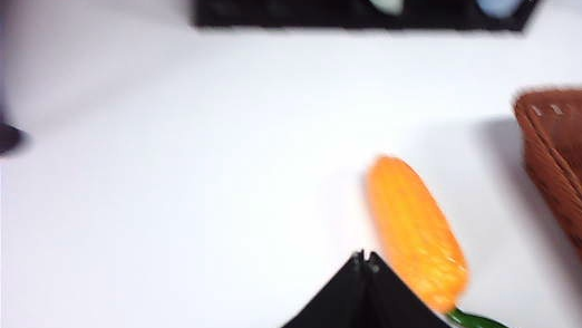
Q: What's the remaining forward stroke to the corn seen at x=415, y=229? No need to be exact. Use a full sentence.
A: The approach depth from the fingertips to the corn seen at x=415, y=229 is about 8 inches.
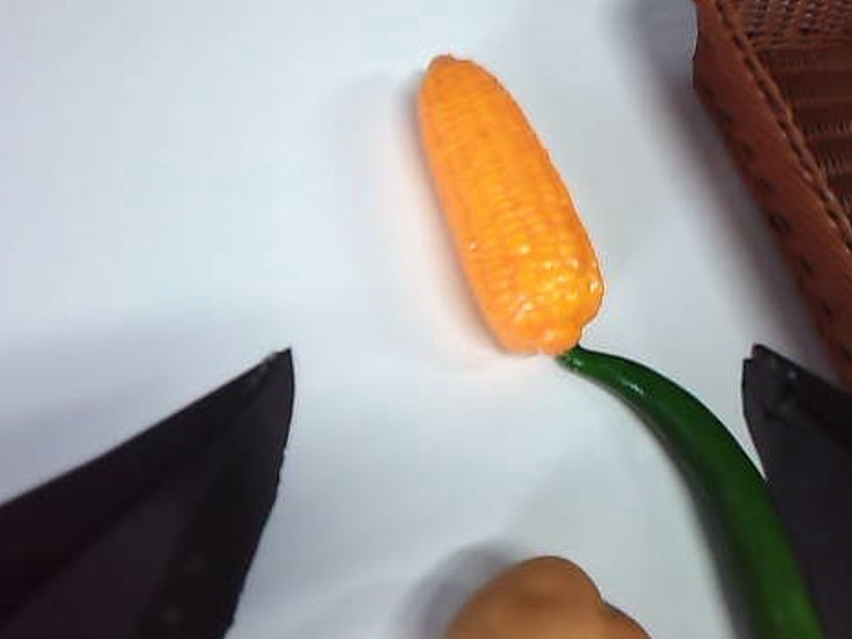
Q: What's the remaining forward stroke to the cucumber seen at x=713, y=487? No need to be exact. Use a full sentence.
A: The approach depth from the fingertips to the cucumber seen at x=713, y=487 is about 5 inches.
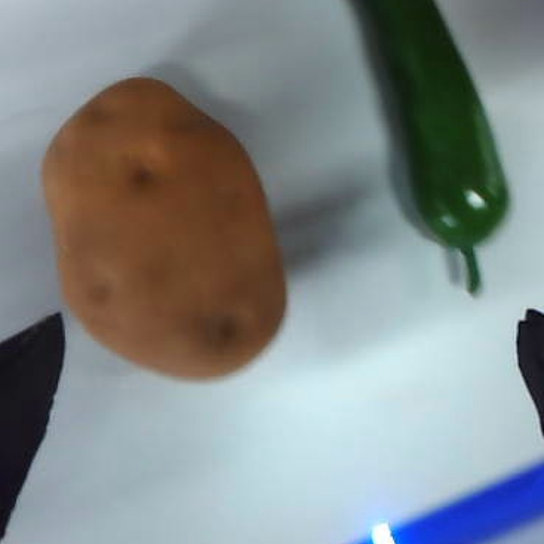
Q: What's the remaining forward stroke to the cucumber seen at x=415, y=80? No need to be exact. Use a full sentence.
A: The approach depth from the fingertips to the cucumber seen at x=415, y=80 is about 4 inches.
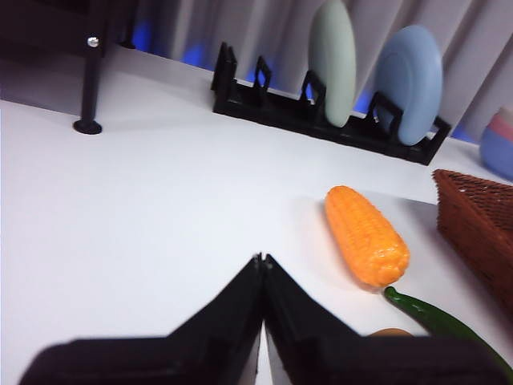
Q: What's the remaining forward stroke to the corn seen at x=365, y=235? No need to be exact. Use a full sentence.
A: The approach depth from the fingertips to the corn seen at x=365, y=235 is about 7 inches.
